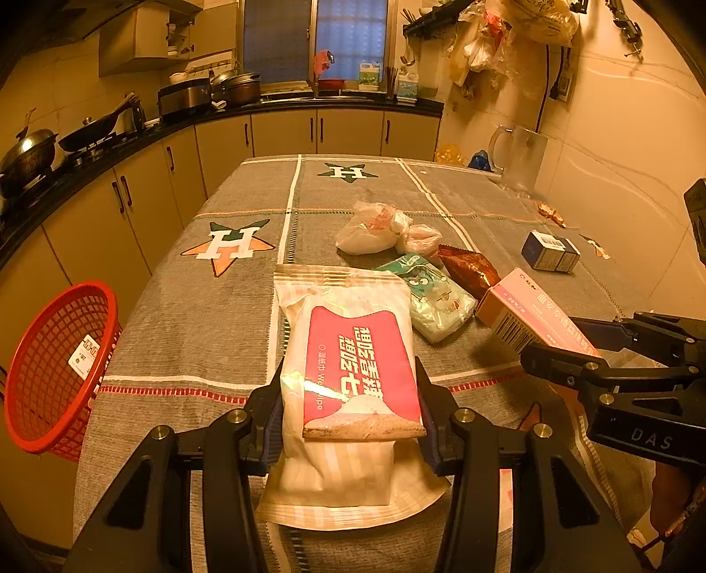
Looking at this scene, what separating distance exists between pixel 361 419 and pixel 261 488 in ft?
0.265

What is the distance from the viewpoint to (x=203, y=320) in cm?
18.7

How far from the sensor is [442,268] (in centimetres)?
25.8

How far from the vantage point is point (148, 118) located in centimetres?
109.2

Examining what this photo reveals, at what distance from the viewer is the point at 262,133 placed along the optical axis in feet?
4.141

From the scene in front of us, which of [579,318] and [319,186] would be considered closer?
[579,318]

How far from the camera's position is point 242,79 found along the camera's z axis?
4.060 feet

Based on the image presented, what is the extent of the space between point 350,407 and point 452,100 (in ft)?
5.103

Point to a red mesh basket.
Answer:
(53, 366)

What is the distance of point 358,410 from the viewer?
0.084m

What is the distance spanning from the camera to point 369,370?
0.098m

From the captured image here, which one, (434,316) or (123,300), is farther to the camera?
(123,300)

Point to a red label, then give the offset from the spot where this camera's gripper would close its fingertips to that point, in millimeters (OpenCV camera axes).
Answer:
[348, 366], offset (-1, -8, -33)

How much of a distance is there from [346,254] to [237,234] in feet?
0.412

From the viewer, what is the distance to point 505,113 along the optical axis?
72.3cm

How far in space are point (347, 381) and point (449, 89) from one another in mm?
1603

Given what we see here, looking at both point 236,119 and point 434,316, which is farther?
point 236,119

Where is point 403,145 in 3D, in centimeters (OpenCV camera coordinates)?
(30.2, -85.5, 138.1)

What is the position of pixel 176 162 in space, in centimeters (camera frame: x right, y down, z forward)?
(-88.8, -66.5, 105.1)
